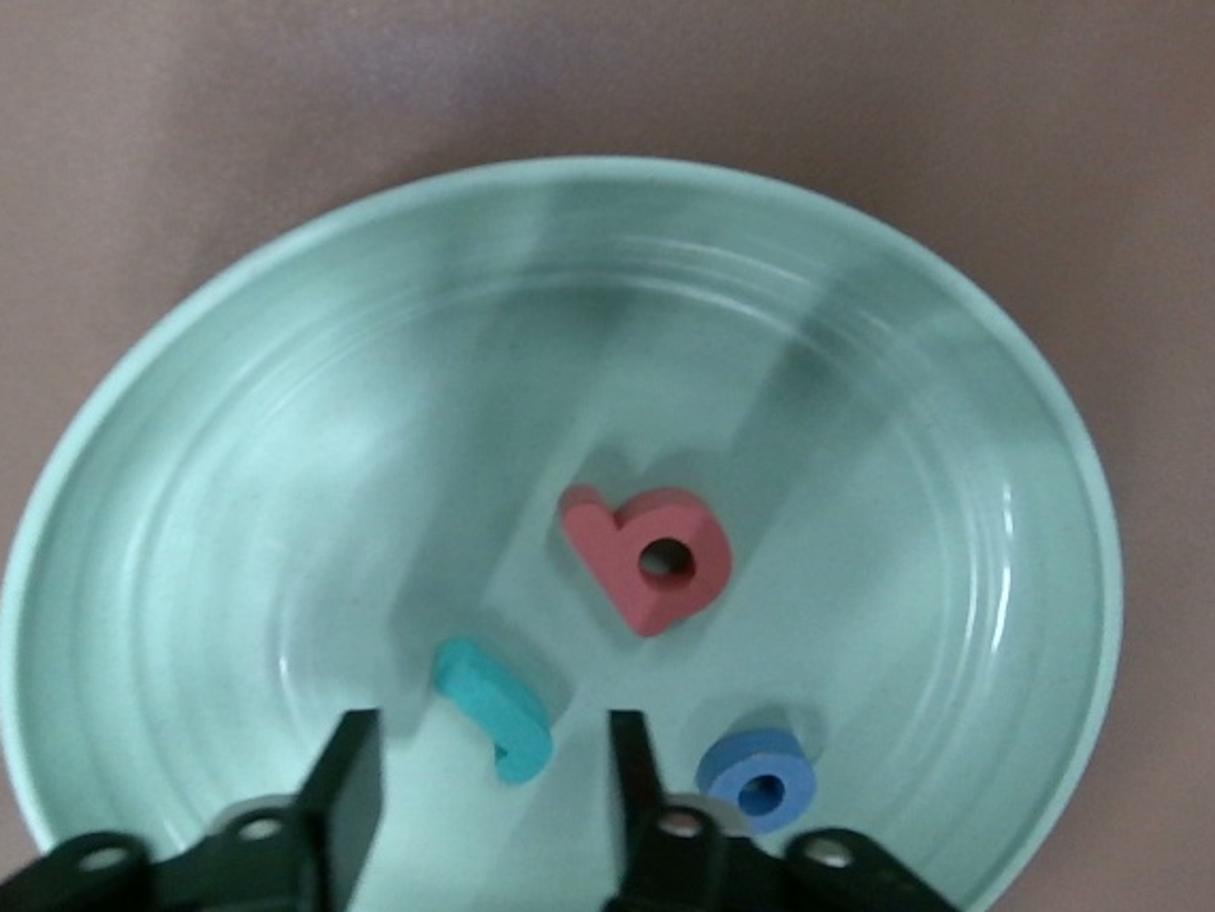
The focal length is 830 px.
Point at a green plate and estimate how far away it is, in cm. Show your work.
Location: (177, 476)
Edges: (13, 550), (1118, 550)
Size in pixels = 1118 - 13 = 1105 px
Physical size: about 18.3 cm
Depth = focal length * physical size / size in pixels = 830 * 18.3 / 1105 = 13.7 cm
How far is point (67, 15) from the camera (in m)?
0.126
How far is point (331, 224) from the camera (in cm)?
11.4
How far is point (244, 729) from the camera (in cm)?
16.5
